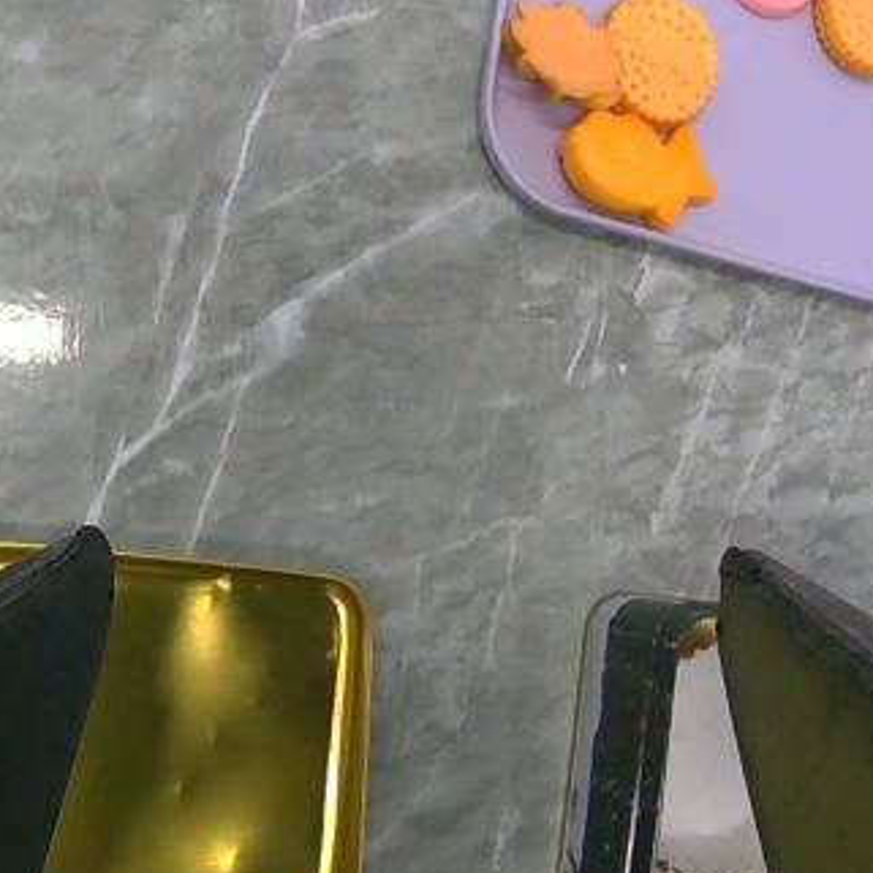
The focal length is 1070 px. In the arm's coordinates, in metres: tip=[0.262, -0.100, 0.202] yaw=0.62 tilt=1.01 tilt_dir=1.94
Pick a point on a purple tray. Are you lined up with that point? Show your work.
Purple tray: at (858, 186)
Spot straight below the gripper: (206, 543)
Gap right in the picture ~ 0.245 m
Gap up in the picture ~ 0.141 m
Picture right, in the arm's axes = (cos(yaw), sin(yaw)) = (cos(0.62), sin(0.62)) = (0.814, 0.581)
Picture up, in the arm's axes = (-sin(yaw), cos(yaw)) = (-0.581, 0.814)
Move = gap right * picture right + gap up * picture up = 0.245 * (0.814, 0.581) + 0.141 * (-0.581, 0.814) = (0.118, 0.257) m
New position = tip + move = (0.262, -0.100) + (0.118, 0.257) = (0.380, 0.157) m
Distance to move = sqrt(0.118**2 + 0.257**2) = 0.283 m
Lined up (within 0.02 m)? 0.283 >= 0.02, so no
